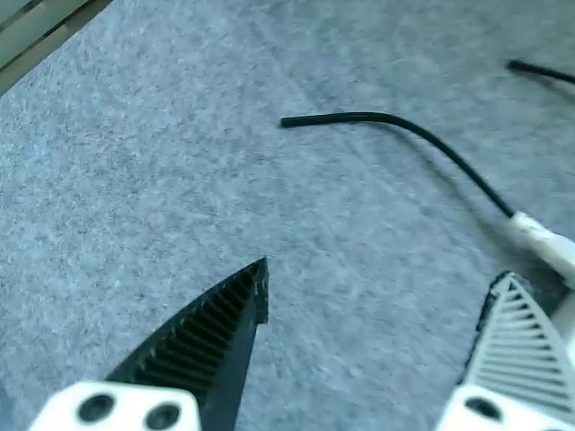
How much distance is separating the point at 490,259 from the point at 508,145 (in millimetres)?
56

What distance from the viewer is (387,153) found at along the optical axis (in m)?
0.201

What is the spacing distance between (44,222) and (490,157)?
228 mm

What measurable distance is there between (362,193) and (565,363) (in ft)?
0.407

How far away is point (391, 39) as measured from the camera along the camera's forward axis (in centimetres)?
21.4

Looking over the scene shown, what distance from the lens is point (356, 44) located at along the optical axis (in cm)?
21.5

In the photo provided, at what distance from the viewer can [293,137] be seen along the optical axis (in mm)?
208

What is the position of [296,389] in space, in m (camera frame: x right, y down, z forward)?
(0.004, 0.078, 0.183)

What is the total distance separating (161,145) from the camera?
0.215m

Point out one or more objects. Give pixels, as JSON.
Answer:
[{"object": "black cord", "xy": [410, 126]}]

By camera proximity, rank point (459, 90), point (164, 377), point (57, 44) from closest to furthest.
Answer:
point (164, 377)
point (459, 90)
point (57, 44)

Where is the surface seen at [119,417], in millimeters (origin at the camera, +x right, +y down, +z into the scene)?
(-29, 35, 71)

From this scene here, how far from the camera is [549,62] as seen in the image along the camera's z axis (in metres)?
0.202

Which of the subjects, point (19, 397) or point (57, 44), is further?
point (57, 44)

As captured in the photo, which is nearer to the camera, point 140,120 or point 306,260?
point 306,260

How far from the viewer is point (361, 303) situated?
187 millimetres

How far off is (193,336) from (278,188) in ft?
0.384

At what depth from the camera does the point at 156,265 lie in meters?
0.202
